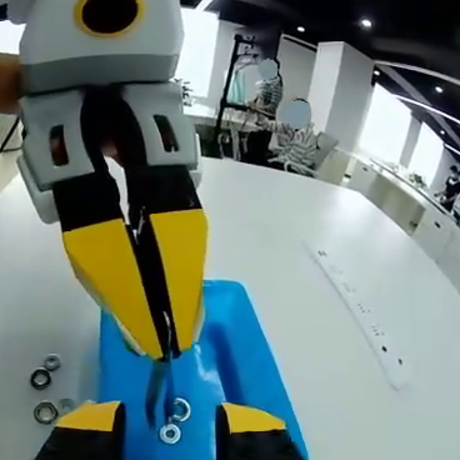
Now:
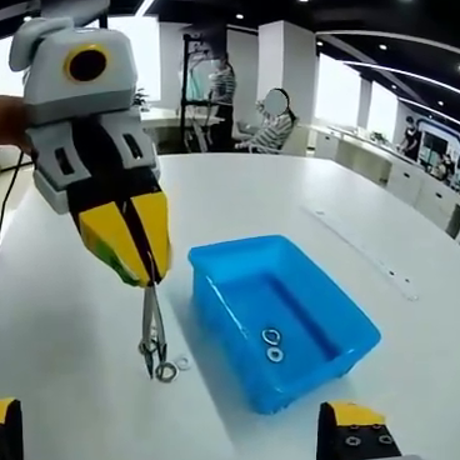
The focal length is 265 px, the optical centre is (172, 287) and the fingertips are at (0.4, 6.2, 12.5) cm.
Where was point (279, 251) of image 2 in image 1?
[232, 302]
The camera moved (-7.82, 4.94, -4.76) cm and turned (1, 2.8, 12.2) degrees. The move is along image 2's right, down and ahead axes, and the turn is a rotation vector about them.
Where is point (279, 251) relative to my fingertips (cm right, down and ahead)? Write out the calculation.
In image 1: (232, 302)
Lens distortion: too large to triangulate
Estimated depth ≈ 28.9 cm
Right of the camera ≈ 12.5 cm
Down from the camera ≈ -4.1 cm
From the fingertips = (right, down, depth) - fingertips = (12.5, -4.1, 28.9) - (0.4, 6.2, 12.5) = (12.1, -10.3, 16.4) cm
Between the fingers? no
